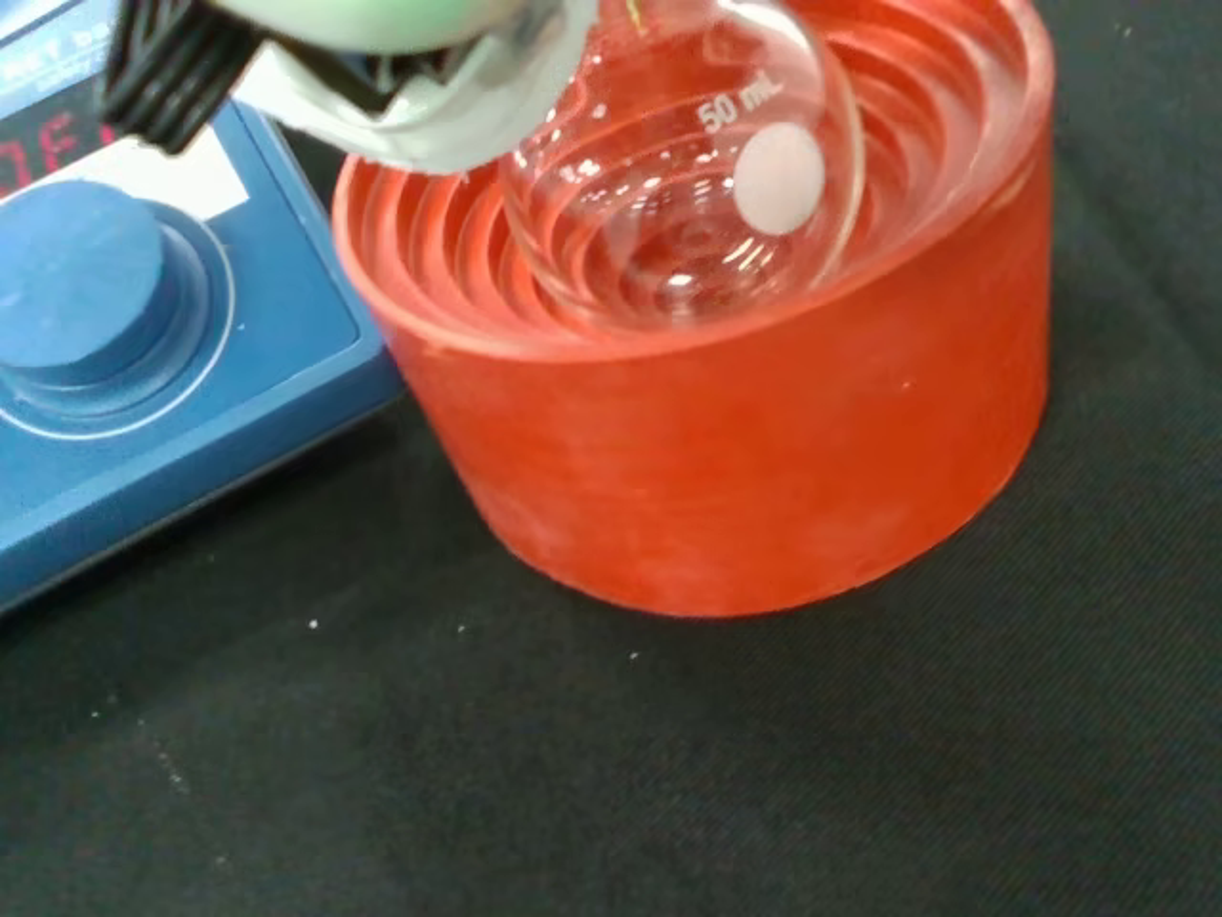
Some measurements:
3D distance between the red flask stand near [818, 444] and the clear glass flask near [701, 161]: 0.040 m
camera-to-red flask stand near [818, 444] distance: 0.135 m
